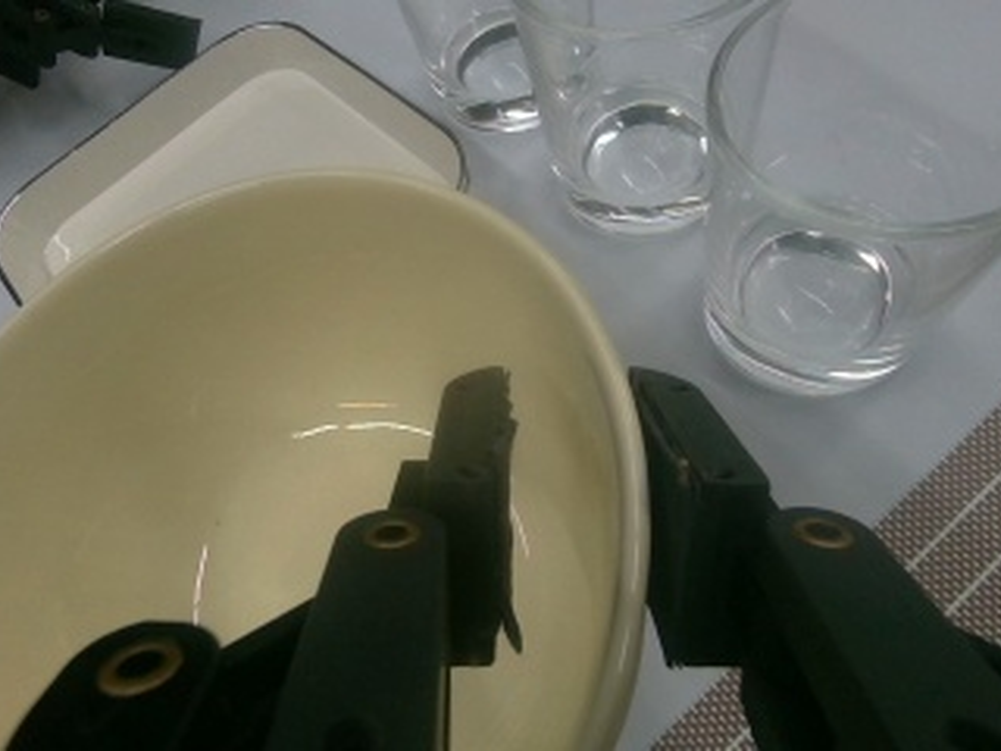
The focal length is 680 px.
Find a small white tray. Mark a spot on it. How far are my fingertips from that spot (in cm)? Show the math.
Where the fingertips would meet: at (556, 415), depth ≈ 11.2 cm
Small white tray: at (270, 107), depth ≈ 28.6 cm
Forward = object depth − fingertip depth = 28.6 − 11.2 = 17.4 cm
Right of the fingertips ≈ -10.7 cm
Down from the fingertips ≈ -11.9 cm
Distance = √(forward² + right² + down²) = √(17.4² + (-10.7)² + (-11.9)²) = 23.6 cm
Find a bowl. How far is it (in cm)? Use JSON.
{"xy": [189, 414], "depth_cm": 14.0}
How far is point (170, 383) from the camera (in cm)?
13.3
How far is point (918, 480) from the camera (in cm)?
18.3
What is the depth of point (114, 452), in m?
0.129
